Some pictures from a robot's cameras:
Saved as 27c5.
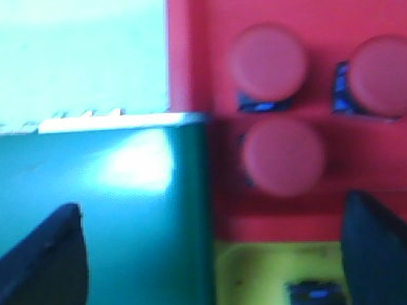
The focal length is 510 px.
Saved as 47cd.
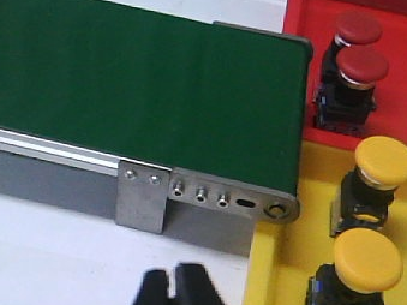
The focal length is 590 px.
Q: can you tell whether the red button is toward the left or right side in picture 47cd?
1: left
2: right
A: 2
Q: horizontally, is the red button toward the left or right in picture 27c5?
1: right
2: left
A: 1
